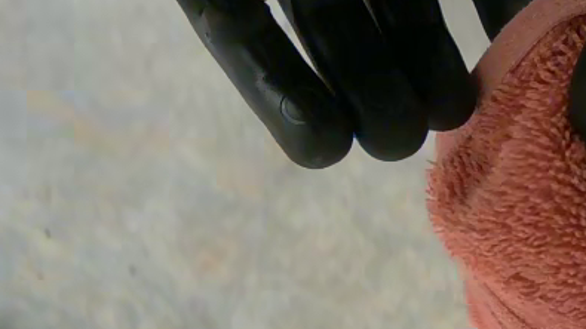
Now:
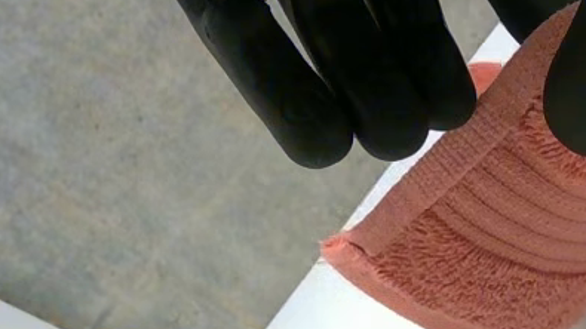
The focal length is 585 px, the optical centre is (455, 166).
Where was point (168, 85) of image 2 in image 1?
[388, 305]
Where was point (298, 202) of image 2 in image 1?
out of view
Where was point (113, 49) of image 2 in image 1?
[348, 281]
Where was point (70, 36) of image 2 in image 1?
[318, 275]
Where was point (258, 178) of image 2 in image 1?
out of view
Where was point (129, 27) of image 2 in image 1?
[359, 263]
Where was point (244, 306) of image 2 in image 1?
out of view
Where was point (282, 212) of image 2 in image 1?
out of view
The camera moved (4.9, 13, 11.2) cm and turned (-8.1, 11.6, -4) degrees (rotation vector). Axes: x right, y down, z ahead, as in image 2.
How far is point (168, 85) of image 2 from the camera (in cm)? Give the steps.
Match in image 1: (388, 305)
Lens distortion: small
Without the rotation = (388, 305) rotated by (8.1, -11.6, 4) degrees = (259, 215)
Disparity in y = 215 - 85 = 130 px
Pixels from centre = 215 - 166 = 49 px
Depth = (focal length * move down - pixels from centre * move ahead) / disparity = (585 * 13 - 49 * 11.2) / 130 = (7605 - 548.8) / 130 = 7056.2 / 130 = 54.3 cm
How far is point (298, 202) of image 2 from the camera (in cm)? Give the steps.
Match in image 1: out of view, so can't triangulate
Estimated depth ≈ 60.3 cm
